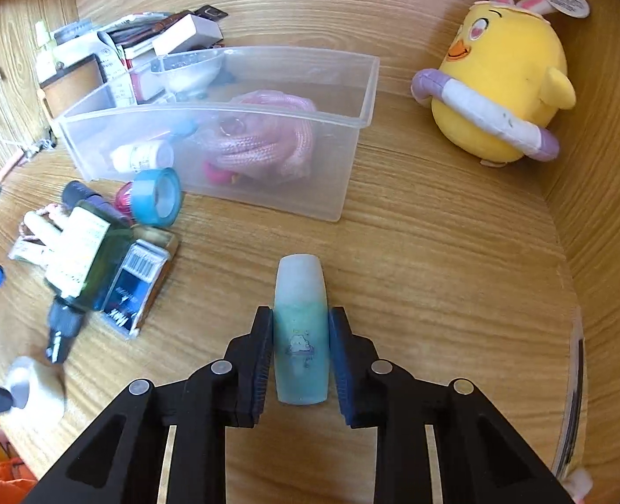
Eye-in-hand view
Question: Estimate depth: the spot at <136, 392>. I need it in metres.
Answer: 0.061

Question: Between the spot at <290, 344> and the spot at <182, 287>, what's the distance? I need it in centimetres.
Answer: 7.3

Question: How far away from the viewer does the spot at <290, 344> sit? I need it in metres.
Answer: 0.109

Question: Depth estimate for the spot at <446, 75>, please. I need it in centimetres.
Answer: 16.8

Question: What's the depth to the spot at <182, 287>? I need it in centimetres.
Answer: 14.0

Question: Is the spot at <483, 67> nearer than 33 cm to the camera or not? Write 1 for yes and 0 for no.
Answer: 1

